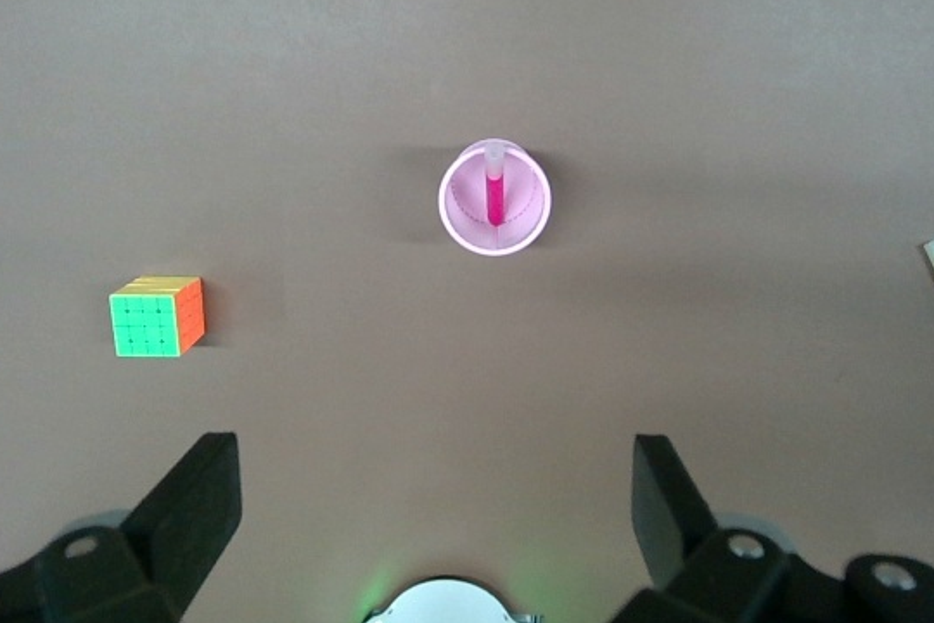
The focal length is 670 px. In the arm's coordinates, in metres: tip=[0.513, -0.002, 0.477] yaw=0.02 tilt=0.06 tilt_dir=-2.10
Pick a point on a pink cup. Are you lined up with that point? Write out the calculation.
Pink cup: at (518, 234)
Where the gripper would land: (484, 219)
Offset right in the picture: about 0.030 m
Offset up in the picture: about -0.006 m
Picture right, in the arm's axes = (cos(yaw), sin(yaw)) = (cos(0.02), sin(0.02)) = (1.000, 0.020)
Picture up, in the arm's axes = (-sin(yaw), cos(yaw)) = (-0.020, 1.000)
Move = offset right * picture right + offset up * picture up = 0.030 * (1.000, 0.020) + (-0.006) * (-0.020, 1.000) = (0.030, -0.005) m
Target = tip + move = (0.513, -0.002) + (0.030, -0.005) = (0.543, -0.007) m
Distance to move = sqrt(0.030^2 + (-0.005)^2) = 0.030 m
Lined up (within 0.02 m)? 0.030 >= 0.02, so no
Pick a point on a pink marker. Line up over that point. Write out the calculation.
Pink marker: at (495, 151)
Where the gripper would land: (484, 219)
Offset right in the picture: about 0.012 m
Offset up in the picture: about 0.066 m
Picture right, in the arm's axes = (cos(yaw), sin(yaw)) = (cos(0.02), sin(0.02)) = (1.000, 0.020)
Picture up, in the arm's axes = (-sin(yaw), cos(yaw)) = (-0.020, 1.000)
Move = offset right * picture right + offset up * picture up = 0.012 * (1.000, 0.020) + 0.066 * (-0.020, 1.000) = (0.011, 0.066) m
Target = tip + move = (0.513, -0.002) + (0.011, 0.066) = (0.524, 0.064) m
Distance to move = sqrt(0.011^2 + 0.066^2) = 0.067 m
Already lined up (within 0.02 m)? 0.067 >= 0.02, so no
